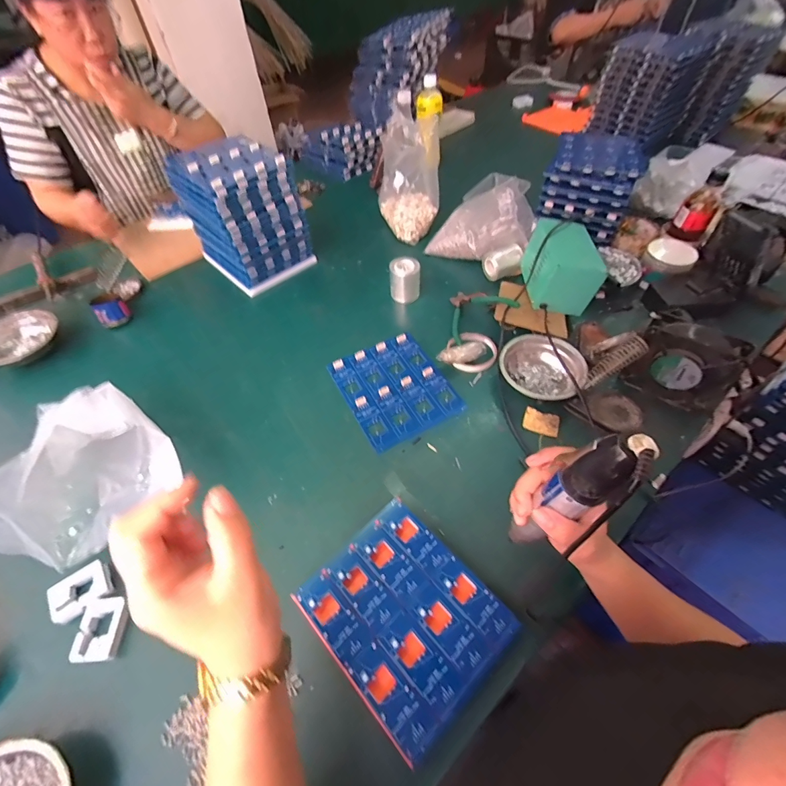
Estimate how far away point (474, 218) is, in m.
0.76
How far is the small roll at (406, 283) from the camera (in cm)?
76.5
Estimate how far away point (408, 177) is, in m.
0.81
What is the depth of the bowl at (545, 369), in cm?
60.6
